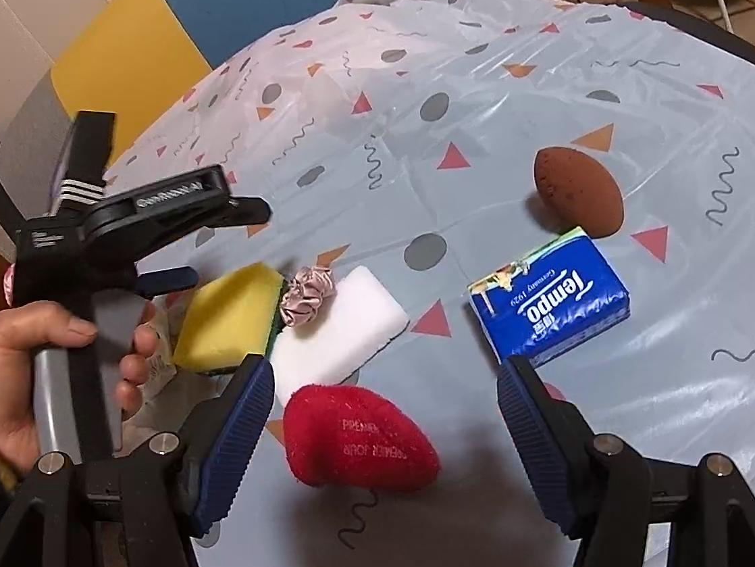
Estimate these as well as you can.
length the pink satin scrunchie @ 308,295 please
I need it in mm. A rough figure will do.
around 47 mm
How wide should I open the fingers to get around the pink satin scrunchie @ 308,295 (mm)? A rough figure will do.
It's about 26 mm across.
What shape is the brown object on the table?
It is egg-shaped, rounded at one end and tapering towards the other.
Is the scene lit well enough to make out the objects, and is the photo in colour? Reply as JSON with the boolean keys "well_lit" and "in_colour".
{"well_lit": true, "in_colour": true}
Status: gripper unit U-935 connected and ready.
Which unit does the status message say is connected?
Unit U-935
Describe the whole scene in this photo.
Several small items, including a blue tissue pack, a red fuzzy object and some sponge-like blocks, lie on a patterned table cover. Dark gripper jaws reach in from the bottom edge, and a hand on the left holds a black and grey device.
